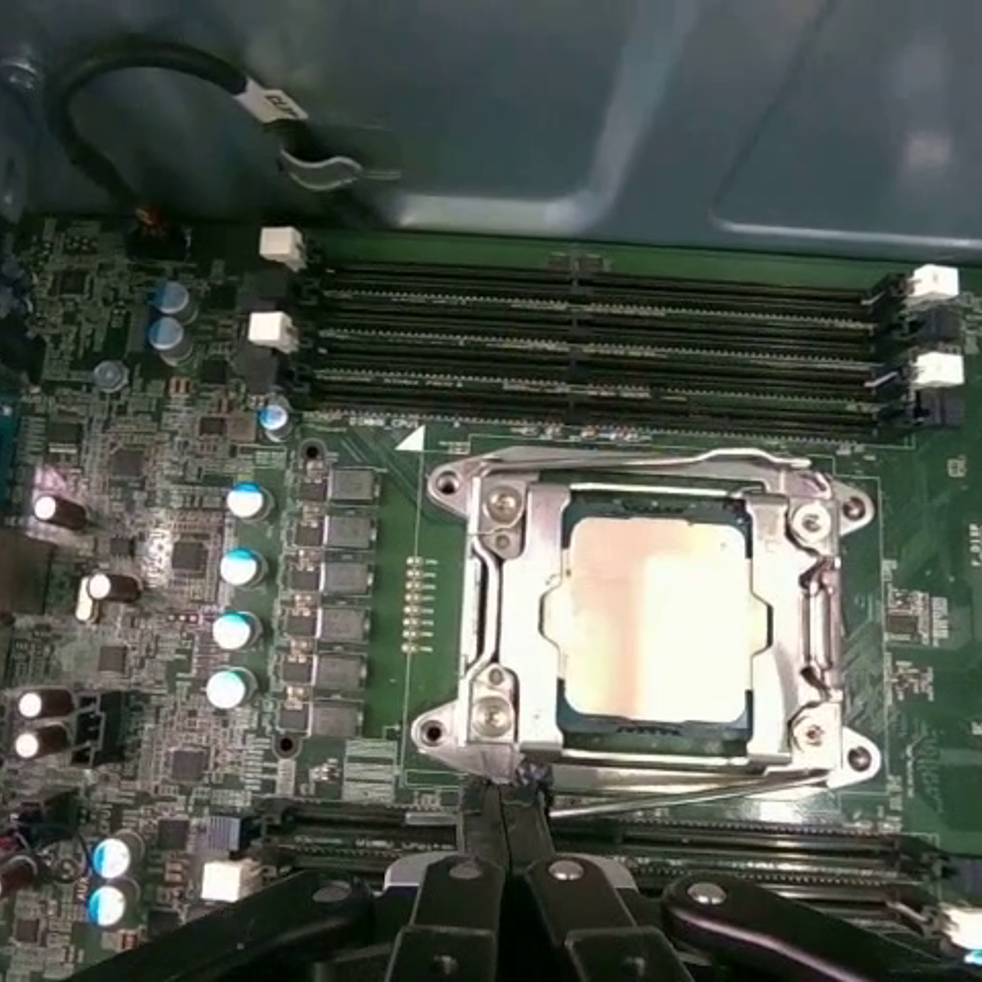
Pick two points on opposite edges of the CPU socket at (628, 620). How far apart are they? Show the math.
Actual size: about 8.4 cm
Opposite edges: (463, 618), (839, 624)
Size in the image = sqrt((839 - 463)^2 + (624 - 618)^2) = 376 px
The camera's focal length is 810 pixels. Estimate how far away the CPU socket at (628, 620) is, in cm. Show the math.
Distance = focal length * actual size / size in the image = 810 * 8.4 / 376 = 18.1 cm
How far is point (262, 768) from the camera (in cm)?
17.9
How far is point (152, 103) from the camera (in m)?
0.16
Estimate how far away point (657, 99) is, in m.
0.15
